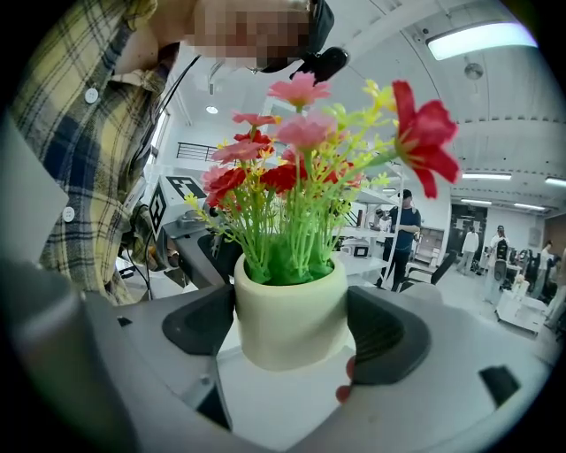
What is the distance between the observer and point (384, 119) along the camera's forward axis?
2.05 meters
